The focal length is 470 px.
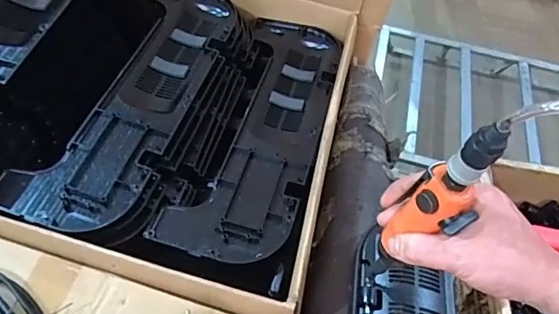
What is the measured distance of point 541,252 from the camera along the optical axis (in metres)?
0.38

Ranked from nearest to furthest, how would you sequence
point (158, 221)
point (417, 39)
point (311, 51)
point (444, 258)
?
1. point (444, 258)
2. point (158, 221)
3. point (311, 51)
4. point (417, 39)

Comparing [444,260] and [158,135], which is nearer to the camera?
[444,260]

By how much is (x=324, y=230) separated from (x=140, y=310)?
11.02 inches

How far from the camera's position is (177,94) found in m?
0.68

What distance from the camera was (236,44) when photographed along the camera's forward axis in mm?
768

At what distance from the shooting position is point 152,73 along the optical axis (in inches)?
27.73

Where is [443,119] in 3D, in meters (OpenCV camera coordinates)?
(0.713, -0.164, 2.088)

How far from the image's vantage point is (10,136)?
1.900 ft

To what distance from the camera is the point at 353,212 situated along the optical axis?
26.39 inches

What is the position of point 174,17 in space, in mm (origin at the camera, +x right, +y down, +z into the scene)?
(-172, -230, 771)

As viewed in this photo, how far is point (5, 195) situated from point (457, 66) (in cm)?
203.9

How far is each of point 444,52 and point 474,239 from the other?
1992 mm

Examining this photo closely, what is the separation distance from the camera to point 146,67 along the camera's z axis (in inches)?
27.80

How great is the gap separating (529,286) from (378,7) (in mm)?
574

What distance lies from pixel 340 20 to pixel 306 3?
6.7 centimetres

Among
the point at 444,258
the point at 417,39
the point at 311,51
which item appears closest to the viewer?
the point at 444,258

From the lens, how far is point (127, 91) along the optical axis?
67.4 cm

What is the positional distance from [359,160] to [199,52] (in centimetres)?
30.1

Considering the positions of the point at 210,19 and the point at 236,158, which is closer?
the point at 236,158

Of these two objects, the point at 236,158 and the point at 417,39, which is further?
the point at 417,39

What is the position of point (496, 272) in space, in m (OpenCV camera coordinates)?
(0.169, 0.090, 0.380)

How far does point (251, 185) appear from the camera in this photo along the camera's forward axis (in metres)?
0.64
